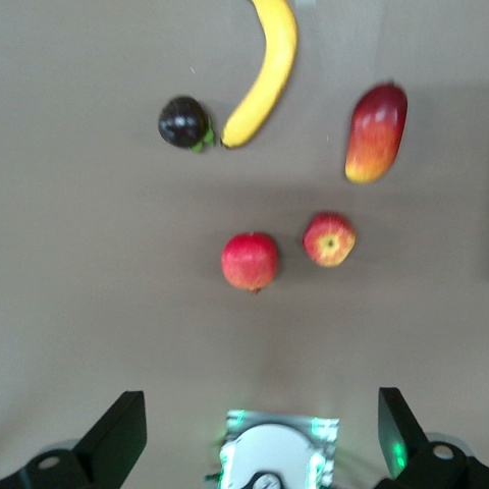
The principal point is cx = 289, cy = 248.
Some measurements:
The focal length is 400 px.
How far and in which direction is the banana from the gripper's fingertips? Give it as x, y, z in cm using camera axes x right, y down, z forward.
(-1.7, -27.1, 29.7)
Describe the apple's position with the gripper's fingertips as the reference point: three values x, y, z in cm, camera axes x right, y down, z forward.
(6.3, -7.5, 34.2)
